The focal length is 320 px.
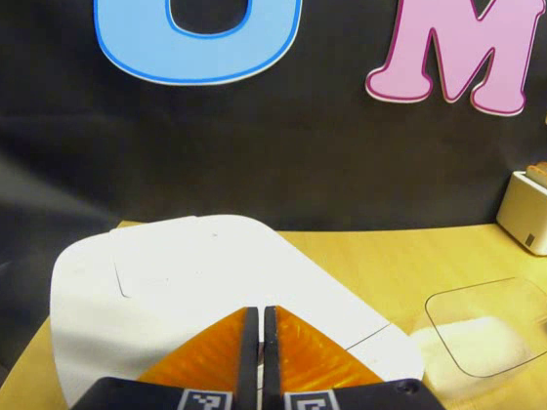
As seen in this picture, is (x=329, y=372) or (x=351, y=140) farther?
(x=351, y=140)

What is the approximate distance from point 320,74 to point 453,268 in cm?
48.7

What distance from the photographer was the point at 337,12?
34.2cm

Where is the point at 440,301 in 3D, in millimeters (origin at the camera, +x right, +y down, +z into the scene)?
(265, 183, 431)

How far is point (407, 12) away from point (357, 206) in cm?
40.4

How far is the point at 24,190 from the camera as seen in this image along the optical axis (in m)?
0.475

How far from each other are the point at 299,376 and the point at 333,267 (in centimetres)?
47.3

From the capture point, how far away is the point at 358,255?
582 mm

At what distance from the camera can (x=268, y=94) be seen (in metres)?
0.419

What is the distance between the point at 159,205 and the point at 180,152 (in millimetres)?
140

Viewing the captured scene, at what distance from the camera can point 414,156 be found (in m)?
0.515

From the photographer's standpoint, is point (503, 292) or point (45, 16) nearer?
point (45, 16)

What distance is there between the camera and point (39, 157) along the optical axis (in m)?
0.442

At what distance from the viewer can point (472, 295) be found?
1.443 feet

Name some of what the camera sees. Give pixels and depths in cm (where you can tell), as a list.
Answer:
- closed white rice cooker (187, 287)
- desk (382, 260): 56.6 cm

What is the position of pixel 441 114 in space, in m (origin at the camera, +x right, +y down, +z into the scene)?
(0.289, -0.166, 0.457)

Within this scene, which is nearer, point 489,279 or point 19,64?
point 19,64

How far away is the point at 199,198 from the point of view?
0.549 m
